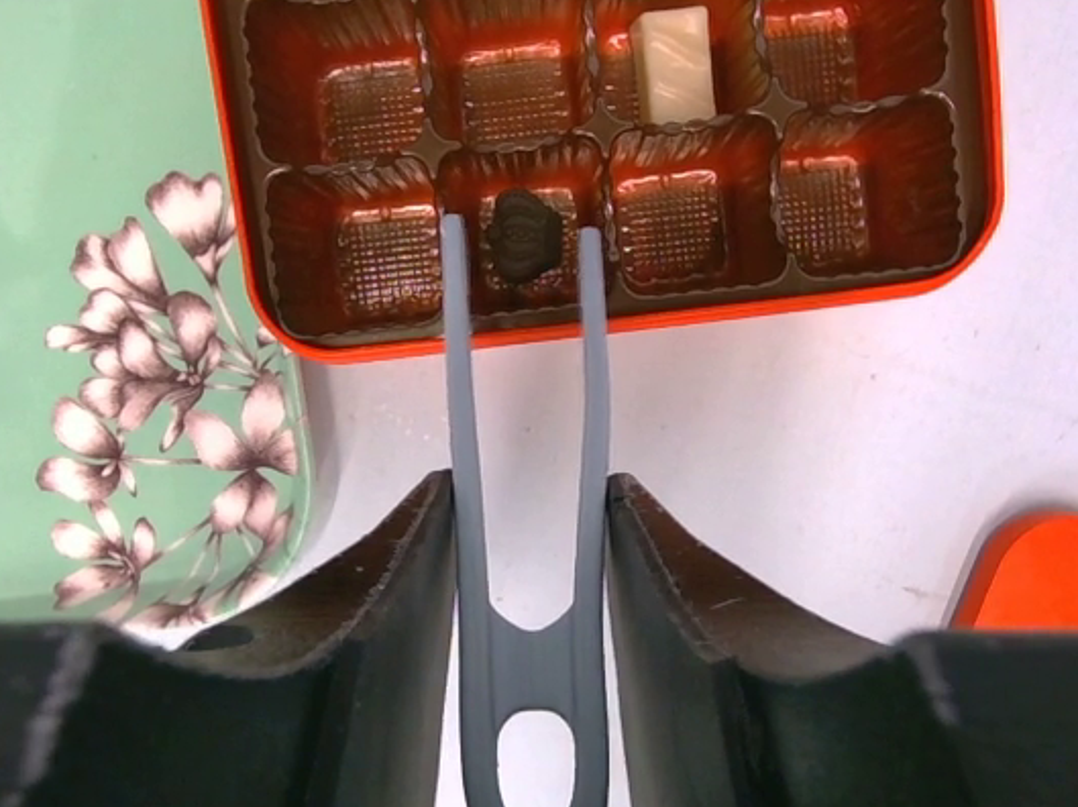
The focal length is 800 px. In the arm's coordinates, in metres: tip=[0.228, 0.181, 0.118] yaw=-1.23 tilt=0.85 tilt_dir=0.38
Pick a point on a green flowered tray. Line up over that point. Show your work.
Green flowered tray: at (94, 453)
Spot straight below the gripper: (550, 438)
Error right in the picture ≈ -0.143 m
Error up in the picture ≈ -0.003 m
Picture right, in the arm's axes = (cos(yaw), sin(yaw)) = (cos(-1.23), sin(-1.23)) = (0.334, -0.942)
Picture up, in the arm's axes = (-sin(yaw), cos(yaw)) = (0.942, 0.334)
Move = error right * picture right + error up * picture up = -0.143 * (0.334, -0.942) + (-0.003) * (0.942, 0.334) = (-0.051, 0.134) m
Target = tip + move = (0.228, 0.181) + (-0.051, 0.134) = (0.177, 0.315) m
Distance to move = sqrt((-0.051)^2 + 0.134^2) = 0.143 m
Lined up before moving (within 0.02 m)? 0.143 >= 0.02, so no
